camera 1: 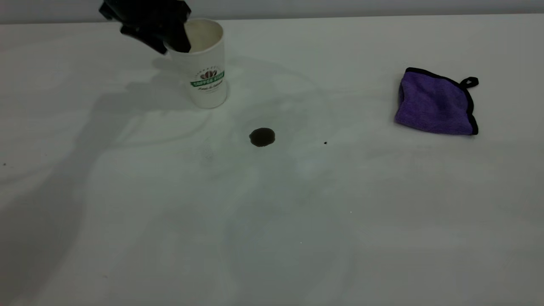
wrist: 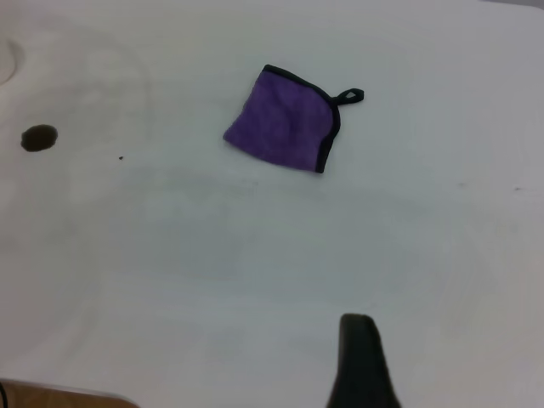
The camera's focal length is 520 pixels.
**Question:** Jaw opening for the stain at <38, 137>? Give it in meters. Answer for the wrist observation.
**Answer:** ~0.040 meters.

